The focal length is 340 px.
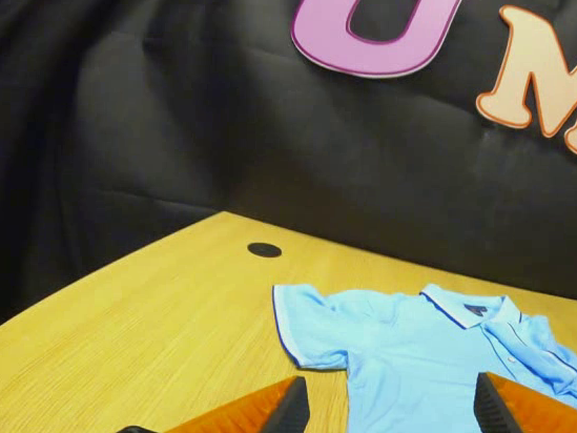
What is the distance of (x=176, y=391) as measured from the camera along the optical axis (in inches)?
7.63

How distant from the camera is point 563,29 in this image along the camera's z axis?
1.278ft

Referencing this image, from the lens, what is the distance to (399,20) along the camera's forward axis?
0.483 meters

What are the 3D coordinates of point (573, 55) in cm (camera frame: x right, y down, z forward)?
(49.5, -38.0, 39.7)

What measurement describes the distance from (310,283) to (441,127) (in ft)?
1.214

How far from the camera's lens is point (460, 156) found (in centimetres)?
51.7

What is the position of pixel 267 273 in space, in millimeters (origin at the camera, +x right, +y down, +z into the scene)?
(-28, 80, 418)

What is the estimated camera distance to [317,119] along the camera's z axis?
1.865 feet

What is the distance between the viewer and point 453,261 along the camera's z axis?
56.7 cm

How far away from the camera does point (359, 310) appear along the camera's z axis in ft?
1.192

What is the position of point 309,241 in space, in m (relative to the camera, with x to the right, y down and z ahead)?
(0.036, 0.049, 0.590)

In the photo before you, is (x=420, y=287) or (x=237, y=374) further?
(x=420, y=287)

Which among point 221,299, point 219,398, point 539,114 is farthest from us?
point 539,114

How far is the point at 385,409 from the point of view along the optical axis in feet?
0.675

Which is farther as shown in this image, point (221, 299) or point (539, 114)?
point (539, 114)

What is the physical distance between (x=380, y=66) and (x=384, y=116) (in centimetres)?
10.2

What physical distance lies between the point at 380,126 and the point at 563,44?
42.0 cm

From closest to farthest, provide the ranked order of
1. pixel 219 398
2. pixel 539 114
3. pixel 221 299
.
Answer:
pixel 219 398 < pixel 221 299 < pixel 539 114

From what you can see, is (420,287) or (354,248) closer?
(420,287)

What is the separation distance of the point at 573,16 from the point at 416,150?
488 mm

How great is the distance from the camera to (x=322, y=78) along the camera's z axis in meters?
0.548

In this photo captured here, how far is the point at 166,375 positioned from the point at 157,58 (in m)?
0.628

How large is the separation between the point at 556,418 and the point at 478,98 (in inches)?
22.60
